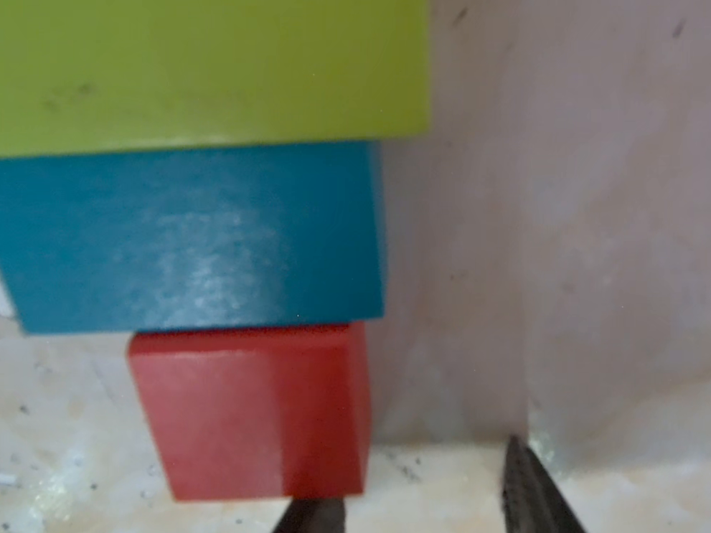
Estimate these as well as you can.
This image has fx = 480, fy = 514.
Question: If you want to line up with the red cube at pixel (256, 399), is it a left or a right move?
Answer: left

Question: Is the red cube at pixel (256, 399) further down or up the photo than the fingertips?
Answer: up

